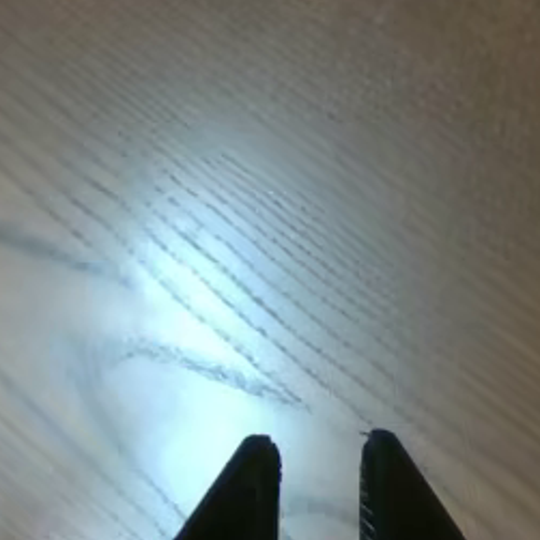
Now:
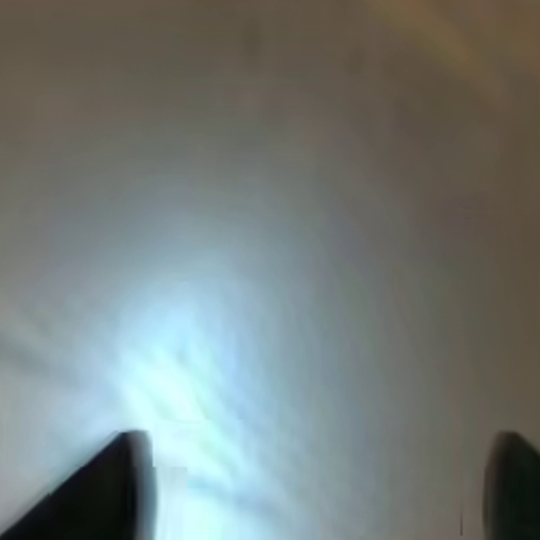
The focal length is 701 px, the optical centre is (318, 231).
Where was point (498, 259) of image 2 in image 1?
[534, 126]
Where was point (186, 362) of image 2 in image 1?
[201, 244]
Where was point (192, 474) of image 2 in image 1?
[211, 362]
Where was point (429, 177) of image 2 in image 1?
[461, 38]
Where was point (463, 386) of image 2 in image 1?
[494, 263]
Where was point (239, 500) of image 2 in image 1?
[262, 387]
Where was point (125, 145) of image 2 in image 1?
[131, 11]
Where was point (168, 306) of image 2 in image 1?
[182, 185]
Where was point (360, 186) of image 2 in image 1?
[385, 49]
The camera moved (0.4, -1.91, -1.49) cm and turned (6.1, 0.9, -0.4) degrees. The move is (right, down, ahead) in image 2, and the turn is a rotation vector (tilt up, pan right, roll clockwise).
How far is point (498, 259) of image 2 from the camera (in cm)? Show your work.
Match in image 1: (534, 126)
Lens distortion: small
With the camera's turn undone = (534, 126) rotated by (-6.1, -0.9, 0.4) degrees = (520, 203)
Shift in y = 203 - 259 = -56 px
Pixels from centre = 203 - 231 = -28 px
Depth = (focal length * move down - pixels from centre * move ahead) / shift = (701 * (-1.91) - (-28) * (-1.49)) / (-56) = (-1338.91 - 41.72) / (-56) = -1380.63 / (-56) = 24.7 cm
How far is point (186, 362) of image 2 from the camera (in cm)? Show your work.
Match in image 1: (201, 244)
Lens distortion: small
With the camera's turn undone = (201, 244) rotated by (-6.1, -0.9, 0.4) degrees = (188, 318)
Shift in y = 318 - 362 = -44 px
Pixels from centre = 318 - 231 = 87 px
Depth = (focal length * move down - pixels from centre * move ahead) / shift = (701 * (-1.91) - 87 * (-1.49)) / (-44) = (-1338.91 - (-129.63)) / (-44) = -1209.28 / (-44) = 27.5 cm
